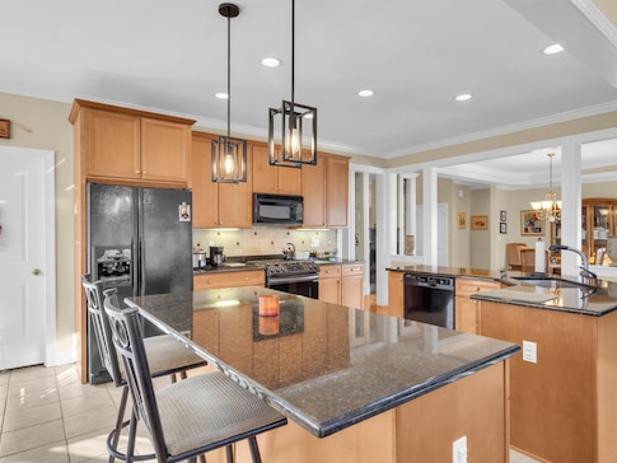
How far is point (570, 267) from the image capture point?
453 centimetres

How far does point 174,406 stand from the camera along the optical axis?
135 centimetres

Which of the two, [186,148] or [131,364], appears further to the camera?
[186,148]

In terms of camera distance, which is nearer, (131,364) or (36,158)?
(131,364)

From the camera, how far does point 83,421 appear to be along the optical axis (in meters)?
2.63

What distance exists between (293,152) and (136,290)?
2.32 metres

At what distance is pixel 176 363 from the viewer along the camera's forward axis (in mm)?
1807

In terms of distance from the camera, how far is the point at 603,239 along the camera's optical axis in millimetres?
7732

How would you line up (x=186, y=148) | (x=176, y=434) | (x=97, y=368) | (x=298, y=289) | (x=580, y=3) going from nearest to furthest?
(x=176, y=434)
(x=580, y=3)
(x=97, y=368)
(x=186, y=148)
(x=298, y=289)

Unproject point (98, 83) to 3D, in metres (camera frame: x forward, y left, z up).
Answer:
(3.46, 1.87, 1.32)

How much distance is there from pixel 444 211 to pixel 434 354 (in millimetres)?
8140

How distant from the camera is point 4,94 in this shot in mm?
3418

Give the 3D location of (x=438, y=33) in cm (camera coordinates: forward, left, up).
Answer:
(265, -87, 133)

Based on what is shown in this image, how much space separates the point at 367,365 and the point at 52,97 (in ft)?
12.9

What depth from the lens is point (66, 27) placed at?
2529 millimetres

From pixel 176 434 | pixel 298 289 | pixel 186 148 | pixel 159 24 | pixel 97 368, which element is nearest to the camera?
pixel 176 434

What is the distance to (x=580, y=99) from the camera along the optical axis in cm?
395

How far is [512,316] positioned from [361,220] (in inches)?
202

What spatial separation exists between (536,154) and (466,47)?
15.6ft

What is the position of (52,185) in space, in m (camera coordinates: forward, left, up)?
(3.62, 2.39, 0.43)

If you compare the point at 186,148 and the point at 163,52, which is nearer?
the point at 163,52

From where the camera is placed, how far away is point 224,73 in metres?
3.27

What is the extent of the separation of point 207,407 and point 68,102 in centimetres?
357
